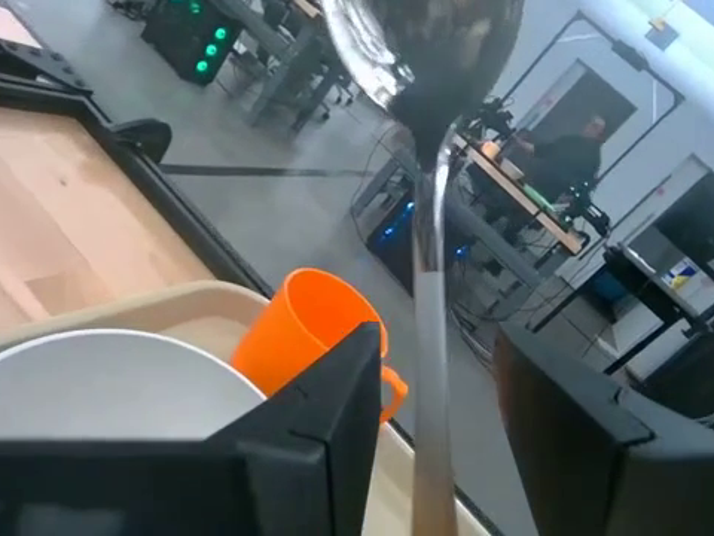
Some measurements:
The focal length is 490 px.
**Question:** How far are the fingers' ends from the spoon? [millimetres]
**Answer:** 67 millimeters

